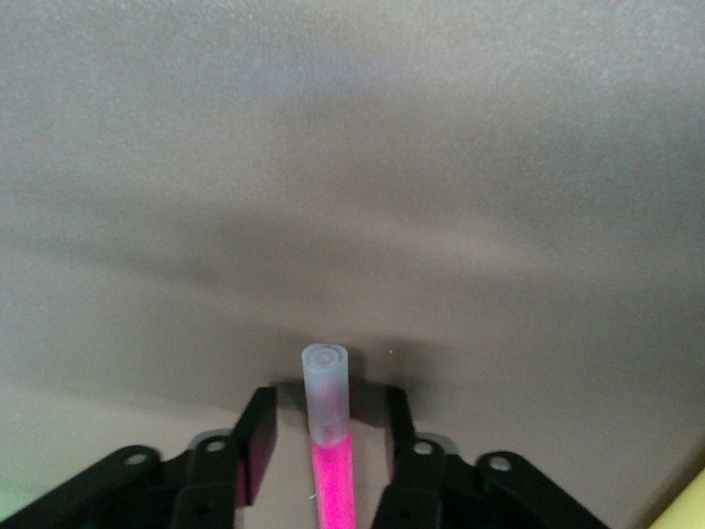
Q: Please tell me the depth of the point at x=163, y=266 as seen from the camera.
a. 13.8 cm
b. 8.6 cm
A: a
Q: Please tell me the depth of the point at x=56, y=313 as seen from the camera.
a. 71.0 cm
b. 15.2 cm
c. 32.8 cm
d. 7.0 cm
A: b
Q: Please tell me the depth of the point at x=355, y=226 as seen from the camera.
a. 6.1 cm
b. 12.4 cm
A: b
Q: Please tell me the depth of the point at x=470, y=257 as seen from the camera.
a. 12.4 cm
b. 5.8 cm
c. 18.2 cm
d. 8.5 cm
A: a
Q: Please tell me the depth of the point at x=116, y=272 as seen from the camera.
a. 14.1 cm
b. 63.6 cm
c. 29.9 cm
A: a
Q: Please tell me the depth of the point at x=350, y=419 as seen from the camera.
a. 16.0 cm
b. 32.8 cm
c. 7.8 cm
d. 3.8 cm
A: a
